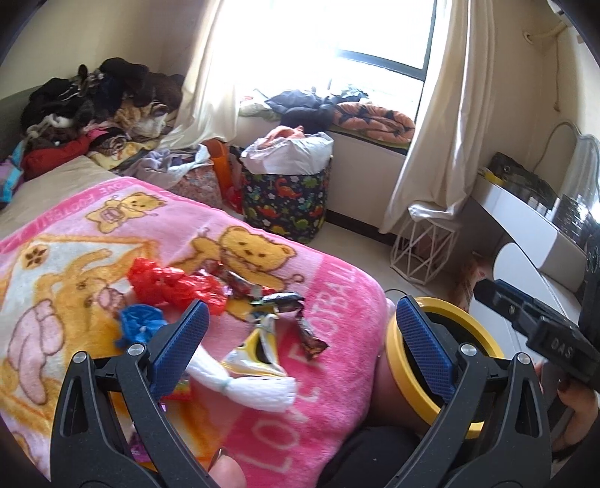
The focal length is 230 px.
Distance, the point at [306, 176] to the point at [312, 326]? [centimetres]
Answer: 94.5 centimetres
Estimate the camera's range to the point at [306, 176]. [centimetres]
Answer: 115.2 centimetres
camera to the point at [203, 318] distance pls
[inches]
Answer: 4.1 inches
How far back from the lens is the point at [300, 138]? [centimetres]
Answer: 116.7 centimetres
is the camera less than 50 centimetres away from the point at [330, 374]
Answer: yes
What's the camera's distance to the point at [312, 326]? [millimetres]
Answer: 318 millimetres
